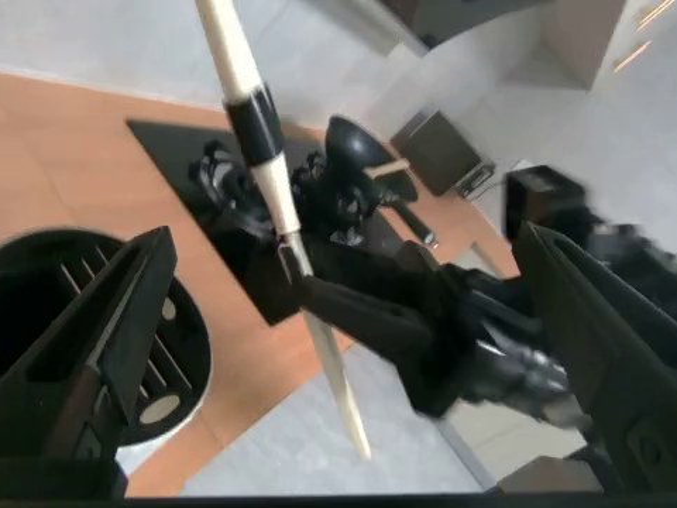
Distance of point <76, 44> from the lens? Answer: About 651 millimetres
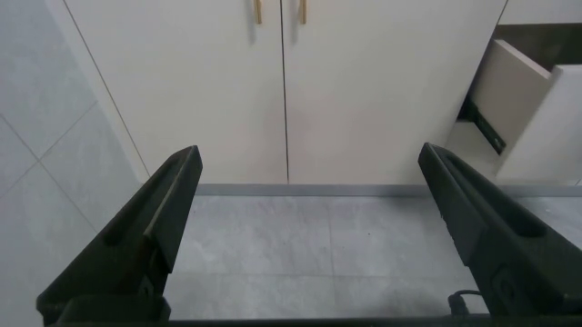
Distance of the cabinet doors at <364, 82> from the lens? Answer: About 657 millimetres
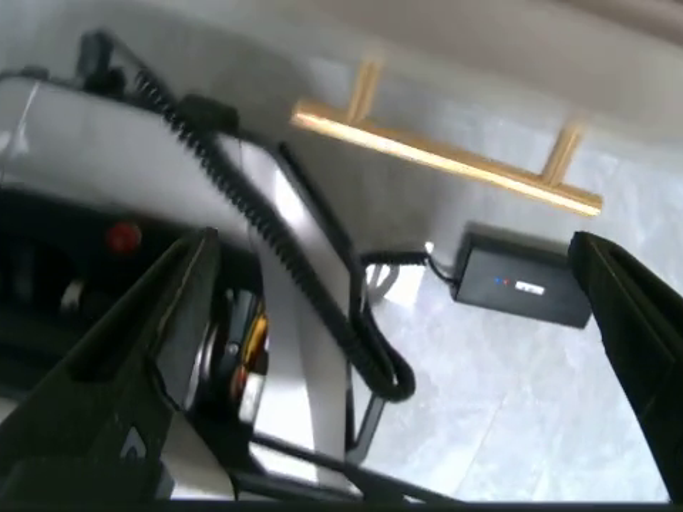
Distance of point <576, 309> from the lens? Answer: About 668 millimetres
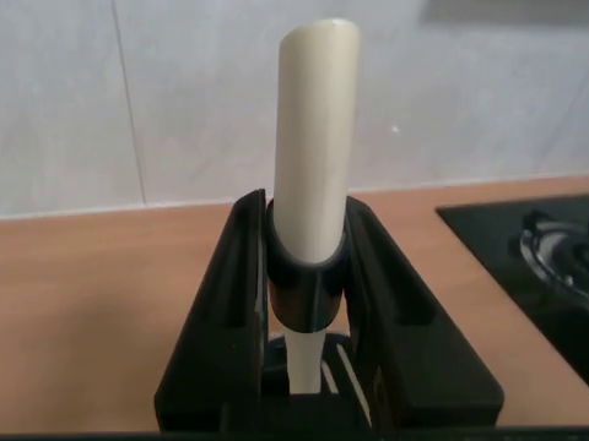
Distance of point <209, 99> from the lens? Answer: About 601 millimetres
